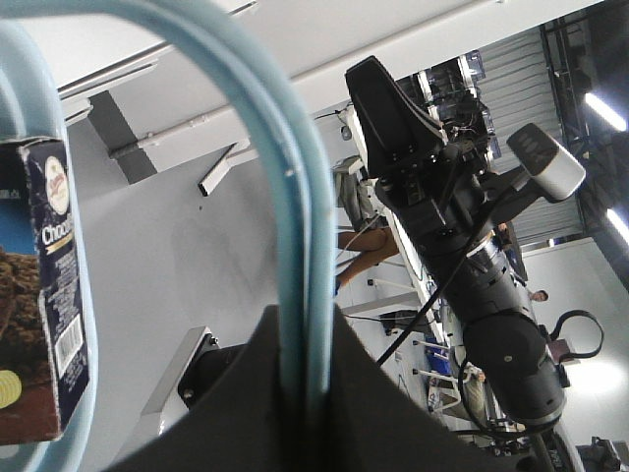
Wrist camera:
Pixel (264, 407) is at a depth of 8 cm.
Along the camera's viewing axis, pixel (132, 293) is 146 cm out.
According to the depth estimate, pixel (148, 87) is 140 cm from the camera.
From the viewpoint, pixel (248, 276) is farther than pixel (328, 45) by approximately 92 cm.
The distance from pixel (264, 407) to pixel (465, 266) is 32 cm.
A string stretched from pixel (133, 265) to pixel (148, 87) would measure 54 cm.
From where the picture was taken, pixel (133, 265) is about 150 cm away.
